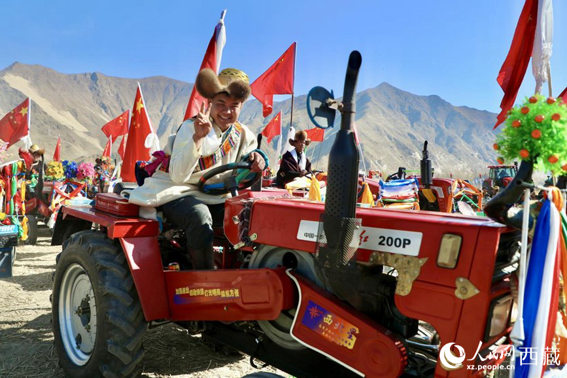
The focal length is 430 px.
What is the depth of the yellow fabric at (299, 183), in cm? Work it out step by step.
Edges: (285, 185), (311, 181)
Actual span ≈ 34.9 cm
Apparent span = √((311 − 285)² + (185 − 181)²) = 26 px
Distance = focal length × actual span / apparent span = 430 × 34.9 / 26 = 577.2 cm
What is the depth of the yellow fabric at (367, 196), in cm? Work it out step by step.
Edges: (367, 183), (367, 205)
Actual span ≈ 29.9 cm
Apparent span = 205 − 183 = 22 px
Distance = focal length × actual span / apparent span = 430 × 29.9 / 22 = 584.4 cm
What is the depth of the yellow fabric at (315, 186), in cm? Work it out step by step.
Edges: (313, 175), (313, 200)
Actual span ≈ 27.9 cm
Apparent span = 200 − 175 = 25 px
Distance = focal length × actual span / apparent span = 430 × 27.9 / 25 = 479.9 cm
